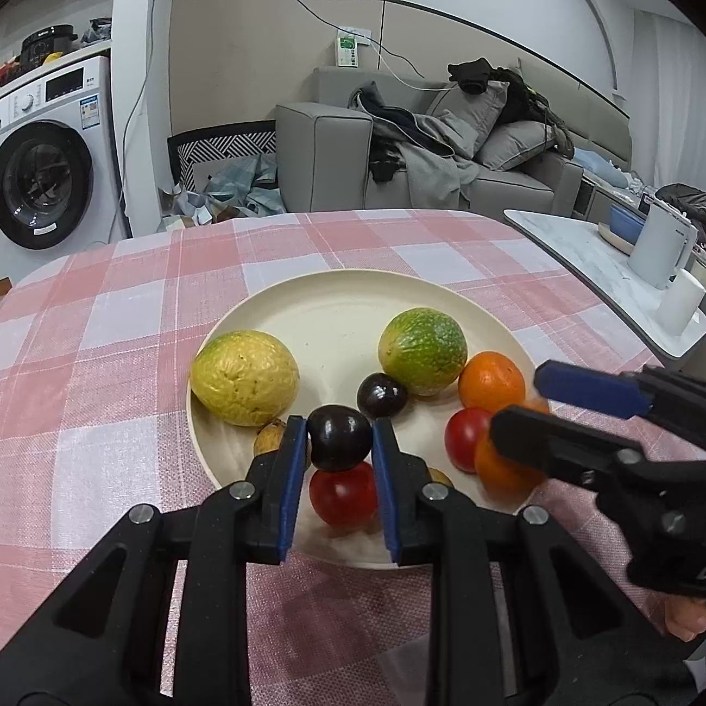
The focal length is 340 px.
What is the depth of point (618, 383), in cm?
10.6
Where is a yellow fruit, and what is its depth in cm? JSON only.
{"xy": [244, 376], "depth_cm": 13.7}
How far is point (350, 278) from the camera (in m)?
0.239
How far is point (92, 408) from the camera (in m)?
0.163
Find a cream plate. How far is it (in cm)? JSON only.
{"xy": [331, 317], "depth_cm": 22.9}
